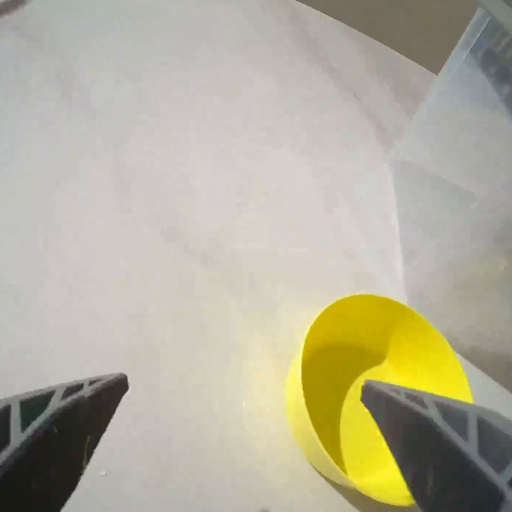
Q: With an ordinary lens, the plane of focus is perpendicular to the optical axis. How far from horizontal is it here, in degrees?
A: ~41 degrees
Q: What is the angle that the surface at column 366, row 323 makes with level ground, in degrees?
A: ~68 degrees
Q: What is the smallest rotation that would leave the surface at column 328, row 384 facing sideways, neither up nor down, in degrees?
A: ~85 degrees
